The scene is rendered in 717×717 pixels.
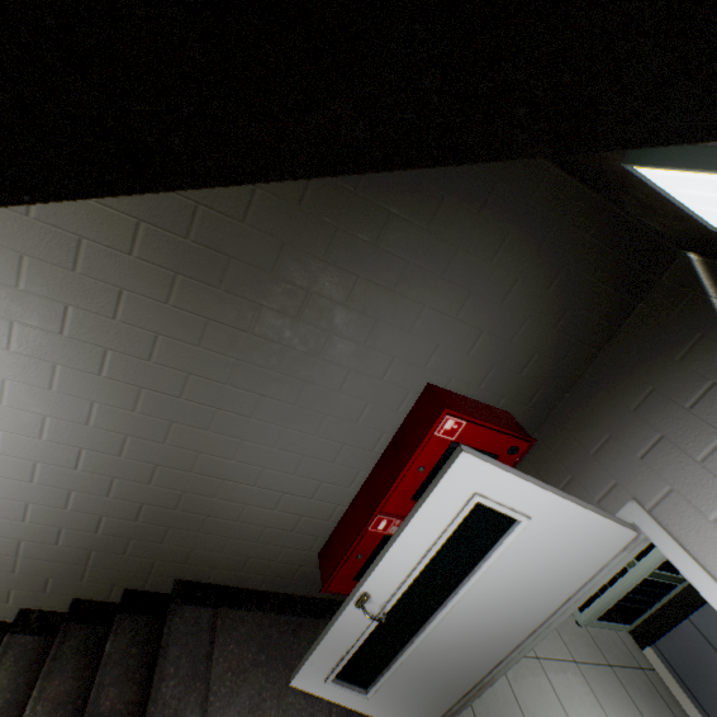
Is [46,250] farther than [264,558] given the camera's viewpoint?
No

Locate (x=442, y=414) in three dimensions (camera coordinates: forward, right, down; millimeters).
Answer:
(2189, 446, 302)

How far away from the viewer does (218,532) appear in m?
2.69

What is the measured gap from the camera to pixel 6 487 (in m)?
2.21

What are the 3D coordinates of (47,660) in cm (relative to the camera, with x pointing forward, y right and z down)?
(240, -192, 186)

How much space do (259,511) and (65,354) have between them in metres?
1.49

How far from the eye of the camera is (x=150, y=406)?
7.04 feet

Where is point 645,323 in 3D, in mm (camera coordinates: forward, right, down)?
(2371, 1619, -197)

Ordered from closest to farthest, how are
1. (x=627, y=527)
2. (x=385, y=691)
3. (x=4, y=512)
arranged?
(x=627, y=527) < (x=4, y=512) < (x=385, y=691)

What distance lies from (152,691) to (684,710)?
5.06 m

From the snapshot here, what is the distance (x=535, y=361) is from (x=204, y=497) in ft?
7.28

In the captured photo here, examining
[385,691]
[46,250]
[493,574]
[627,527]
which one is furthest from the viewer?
[385,691]

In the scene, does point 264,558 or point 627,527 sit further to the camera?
point 264,558

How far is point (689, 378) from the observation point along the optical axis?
2.08 m

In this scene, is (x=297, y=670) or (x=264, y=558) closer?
(x=297, y=670)

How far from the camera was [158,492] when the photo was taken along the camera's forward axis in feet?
7.98

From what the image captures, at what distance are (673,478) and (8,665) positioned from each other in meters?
3.95

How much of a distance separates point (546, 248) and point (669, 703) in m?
4.90

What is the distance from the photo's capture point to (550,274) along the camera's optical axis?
2.24 meters

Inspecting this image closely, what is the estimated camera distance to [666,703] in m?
4.09

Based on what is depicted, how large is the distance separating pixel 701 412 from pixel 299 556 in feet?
8.46

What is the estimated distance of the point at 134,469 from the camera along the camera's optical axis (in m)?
2.32

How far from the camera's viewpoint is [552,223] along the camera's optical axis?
210cm
